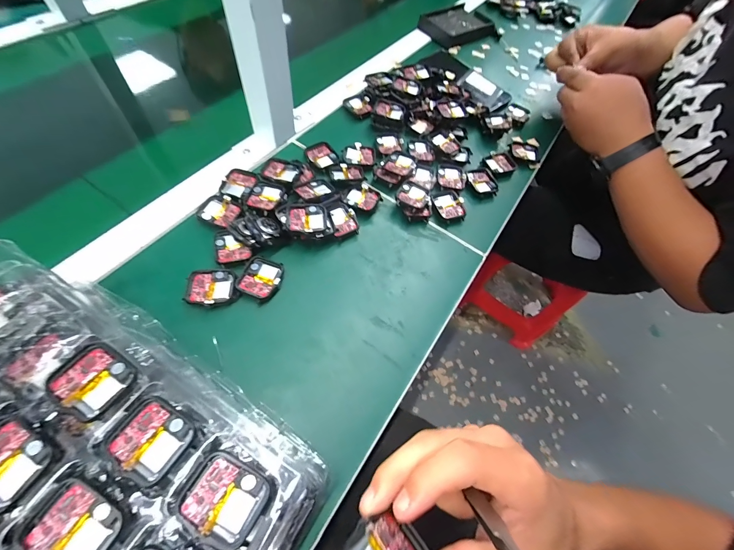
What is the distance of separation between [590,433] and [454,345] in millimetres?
504

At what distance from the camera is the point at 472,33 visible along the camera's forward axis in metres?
0.618

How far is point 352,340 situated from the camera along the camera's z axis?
31.0cm

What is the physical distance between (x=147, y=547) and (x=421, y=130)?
1.657 ft

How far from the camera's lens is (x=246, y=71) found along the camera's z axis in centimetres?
34.3

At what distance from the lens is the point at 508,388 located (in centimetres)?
105.0

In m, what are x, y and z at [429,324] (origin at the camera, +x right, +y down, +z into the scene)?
(0.064, 0.051, 0.319)

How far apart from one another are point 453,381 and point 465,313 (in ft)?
0.877

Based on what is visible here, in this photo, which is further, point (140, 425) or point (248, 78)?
point (248, 78)

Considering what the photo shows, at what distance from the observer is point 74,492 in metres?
0.168

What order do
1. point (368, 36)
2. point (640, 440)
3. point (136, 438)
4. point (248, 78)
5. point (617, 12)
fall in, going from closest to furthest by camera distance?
point (136, 438) → point (248, 78) → point (617, 12) → point (640, 440) → point (368, 36)

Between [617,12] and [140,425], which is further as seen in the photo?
[617,12]

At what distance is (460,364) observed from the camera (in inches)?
41.88

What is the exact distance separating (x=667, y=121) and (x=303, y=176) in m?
0.545

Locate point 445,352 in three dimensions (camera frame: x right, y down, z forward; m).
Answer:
(0.273, 0.268, 1.076)

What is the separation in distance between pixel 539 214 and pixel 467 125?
0.311 meters

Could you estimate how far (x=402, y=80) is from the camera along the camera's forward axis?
0.464m

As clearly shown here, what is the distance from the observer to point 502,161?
44.9 centimetres

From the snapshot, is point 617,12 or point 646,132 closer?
point 646,132

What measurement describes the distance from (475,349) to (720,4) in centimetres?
93.3

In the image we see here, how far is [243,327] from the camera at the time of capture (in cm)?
29.9

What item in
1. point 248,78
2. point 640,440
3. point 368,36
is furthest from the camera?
point 368,36

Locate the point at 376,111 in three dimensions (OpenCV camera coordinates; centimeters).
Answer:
(1.3, -23.1, 43.8)
